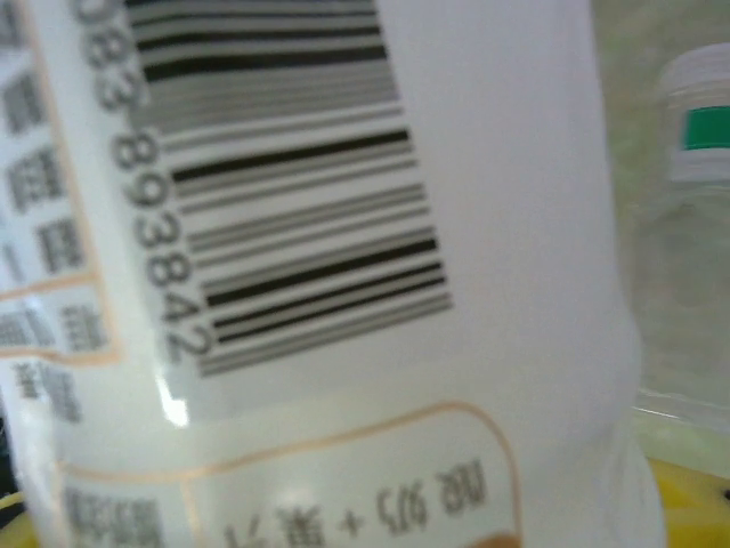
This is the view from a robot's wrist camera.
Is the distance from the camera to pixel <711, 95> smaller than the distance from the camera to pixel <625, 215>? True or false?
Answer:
true
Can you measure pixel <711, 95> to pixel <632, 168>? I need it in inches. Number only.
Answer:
2
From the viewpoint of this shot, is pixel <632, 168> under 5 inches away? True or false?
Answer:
false
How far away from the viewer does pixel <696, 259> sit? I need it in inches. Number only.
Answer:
9
